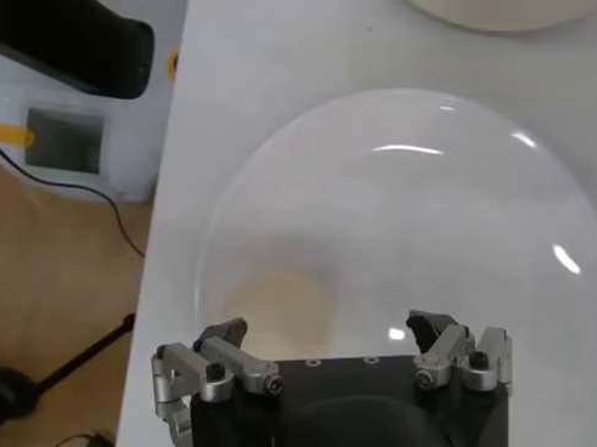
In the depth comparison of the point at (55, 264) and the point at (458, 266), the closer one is the point at (458, 266).
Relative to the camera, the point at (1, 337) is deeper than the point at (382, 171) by 71.4 centimetres.
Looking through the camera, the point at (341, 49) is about 33.9 centimetres away.
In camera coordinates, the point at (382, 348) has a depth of 31.6 centimetres.
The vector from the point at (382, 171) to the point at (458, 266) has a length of 9.9 centimetres.
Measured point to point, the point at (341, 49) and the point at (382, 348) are 24.9 centimetres apart.
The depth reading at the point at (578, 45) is 34.0 centimetres.
